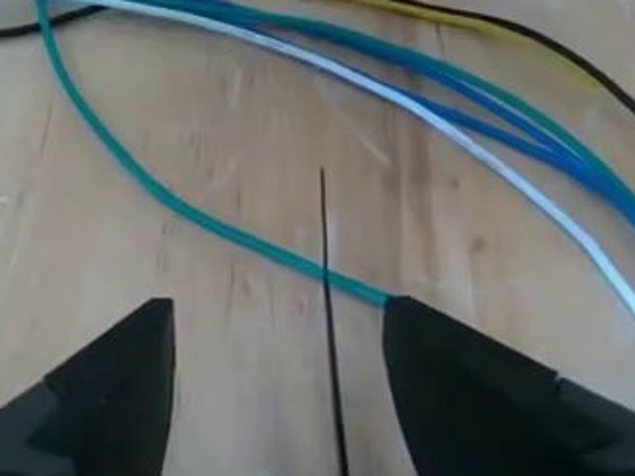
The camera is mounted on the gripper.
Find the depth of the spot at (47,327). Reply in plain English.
12.4 centimeters.
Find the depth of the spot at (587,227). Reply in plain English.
15.9 centimeters.
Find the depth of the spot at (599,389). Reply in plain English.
13.9 centimeters.
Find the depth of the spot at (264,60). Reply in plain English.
17.0 centimeters.
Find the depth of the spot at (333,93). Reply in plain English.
16.8 centimeters.
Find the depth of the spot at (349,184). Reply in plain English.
15.4 centimeters.
